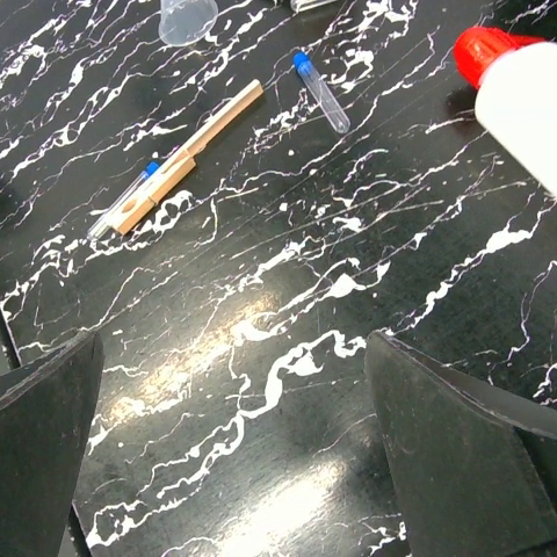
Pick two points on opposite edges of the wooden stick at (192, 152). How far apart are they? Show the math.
Real size: about 17.6 cm
Edges: (113, 228), (261, 86)
Apparent size = sqrt((261 - 113)^2 + (228 - 86)^2) = 205 px
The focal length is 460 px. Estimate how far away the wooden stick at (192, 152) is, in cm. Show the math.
Distance from the camera = focal length * real size / apparent size = 460 * 17.6 / 205 = 39.5 cm
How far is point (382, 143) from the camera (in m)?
0.346
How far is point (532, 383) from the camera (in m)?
0.268
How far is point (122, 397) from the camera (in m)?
0.347
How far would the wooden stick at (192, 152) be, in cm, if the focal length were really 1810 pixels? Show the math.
Distance from the camera = focal length * real size / apparent size = 1810 * 17.6 / 205 = 155.4 cm
